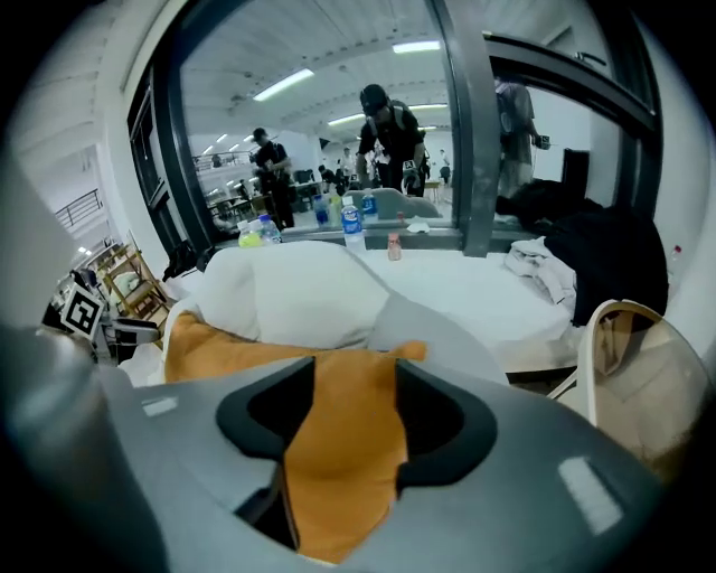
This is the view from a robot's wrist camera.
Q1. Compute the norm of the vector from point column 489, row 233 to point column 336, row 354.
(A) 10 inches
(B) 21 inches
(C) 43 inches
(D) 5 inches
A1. B

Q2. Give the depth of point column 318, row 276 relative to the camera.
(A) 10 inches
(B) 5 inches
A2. A

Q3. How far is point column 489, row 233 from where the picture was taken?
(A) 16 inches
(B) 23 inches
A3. A

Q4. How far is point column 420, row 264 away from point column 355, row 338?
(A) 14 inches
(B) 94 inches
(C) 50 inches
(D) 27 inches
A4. A

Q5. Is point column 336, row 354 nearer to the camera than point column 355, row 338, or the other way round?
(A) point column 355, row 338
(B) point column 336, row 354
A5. B

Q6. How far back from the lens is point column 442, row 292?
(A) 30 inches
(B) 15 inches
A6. B

